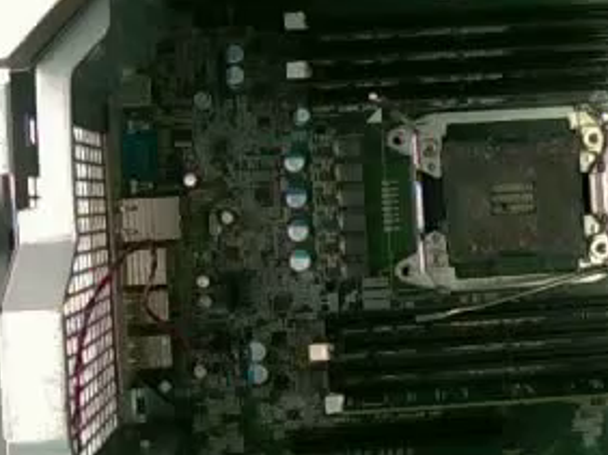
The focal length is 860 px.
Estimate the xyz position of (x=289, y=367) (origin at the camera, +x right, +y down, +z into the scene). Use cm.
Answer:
(-0.6, 5.8, 36.4)

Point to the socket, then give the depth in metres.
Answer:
(503, 199), 0.360 metres

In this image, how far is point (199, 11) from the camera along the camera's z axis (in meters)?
0.357

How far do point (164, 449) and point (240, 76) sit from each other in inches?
5.97

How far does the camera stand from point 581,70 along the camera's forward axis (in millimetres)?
358

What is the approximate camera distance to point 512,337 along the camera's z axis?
361 millimetres

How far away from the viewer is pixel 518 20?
1.173ft

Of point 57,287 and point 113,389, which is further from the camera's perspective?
point 113,389

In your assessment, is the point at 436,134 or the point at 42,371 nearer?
the point at 42,371

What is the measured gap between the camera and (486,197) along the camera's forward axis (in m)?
0.359

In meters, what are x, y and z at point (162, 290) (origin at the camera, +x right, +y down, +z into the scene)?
(-0.056, 0.025, 0.348)

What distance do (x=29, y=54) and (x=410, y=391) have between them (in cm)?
21.3

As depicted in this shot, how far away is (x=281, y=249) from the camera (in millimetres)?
362

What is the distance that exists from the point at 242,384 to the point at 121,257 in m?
0.077

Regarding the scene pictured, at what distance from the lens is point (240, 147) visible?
1.186 ft

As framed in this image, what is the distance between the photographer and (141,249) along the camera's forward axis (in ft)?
1.095

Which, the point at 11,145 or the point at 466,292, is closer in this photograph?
the point at 11,145

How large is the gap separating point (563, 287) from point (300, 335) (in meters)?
0.113
